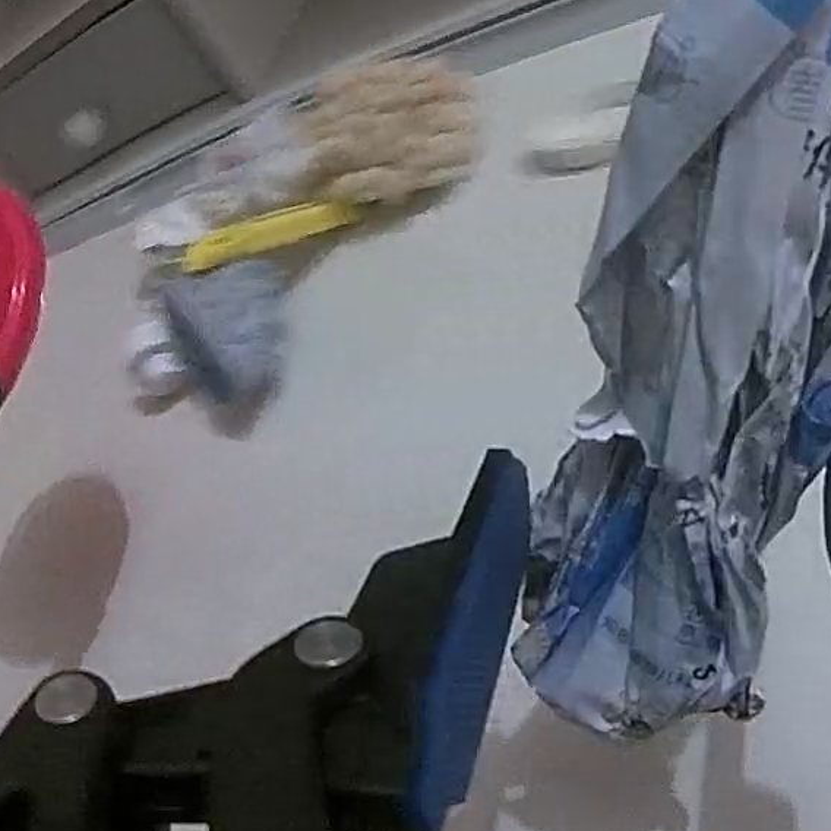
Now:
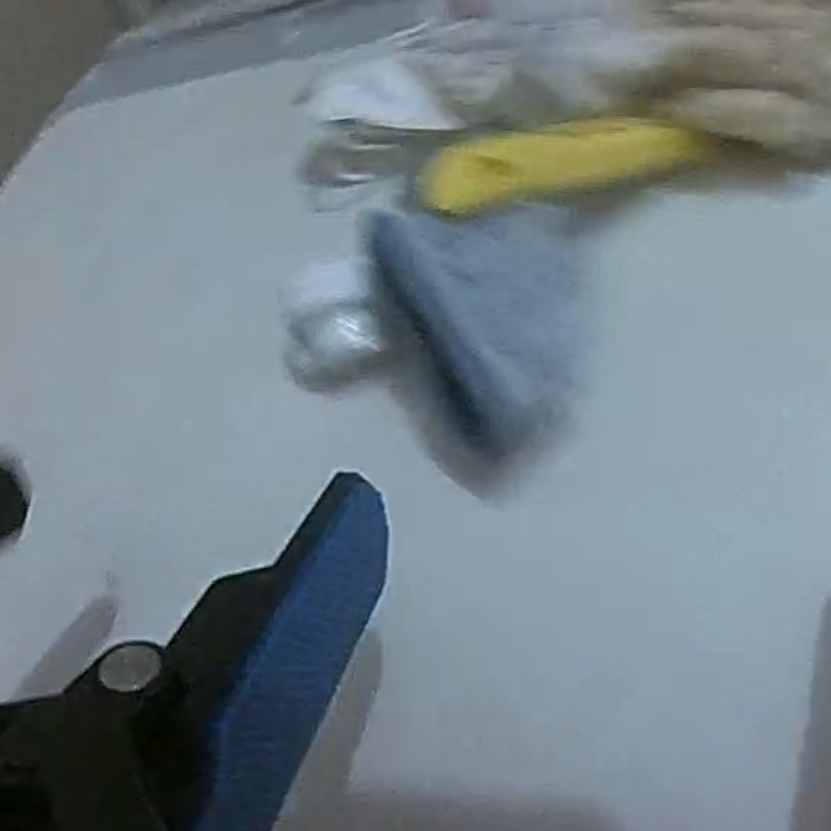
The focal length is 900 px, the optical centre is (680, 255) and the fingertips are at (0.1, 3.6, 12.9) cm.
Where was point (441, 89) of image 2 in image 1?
[208, 214]
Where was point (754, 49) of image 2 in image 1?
[359, 145]
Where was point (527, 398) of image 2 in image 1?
[252, 373]
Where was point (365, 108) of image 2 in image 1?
[164, 236]
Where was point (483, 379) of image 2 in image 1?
[225, 363]
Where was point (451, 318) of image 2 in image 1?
[202, 330]
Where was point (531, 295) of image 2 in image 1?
[247, 310]
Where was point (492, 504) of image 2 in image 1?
[240, 442]
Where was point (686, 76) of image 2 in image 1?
[326, 171]
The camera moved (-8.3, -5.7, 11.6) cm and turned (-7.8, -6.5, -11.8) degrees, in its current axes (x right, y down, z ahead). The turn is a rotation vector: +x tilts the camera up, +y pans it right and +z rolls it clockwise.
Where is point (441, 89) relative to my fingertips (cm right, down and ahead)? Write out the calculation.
Same point in image 1: (208, 214)
Lens distortion: too large to triangulate
Estimated depth ≈ 24.0 cm
Right of the camera ≈ -6.6 cm
Down from the camera ≈ -4.6 cm
Offset = (right, down, depth) - fingertips = (-6.6, -4.6, 24.0) - (0.1, 3.6, 12.9) = (-6.7, -8.2, 11.1) cm
Between the fingers? no
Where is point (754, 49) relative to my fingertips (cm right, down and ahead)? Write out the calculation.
Same point in image 1: (359, 145)
Lens distortion: too large to triangulate
Estimated depth ≈ 19.2 cm
Right of the camera = (x - centre x) * depth / focal length = (754 - 680) * 19.2 / 900 = 1.6 cm
Down from the camera = (y - centre y) * depth / focal length = (49 - 255) * 19.2 / 900 = -4.4 cm
Offset = (right, down, depth) - fingertips = (1.6, -4.4, 19.2) - (0.1, 3.6, 12.9) = (1.5, -8.0, 6.3) cm
Between the fingers? no
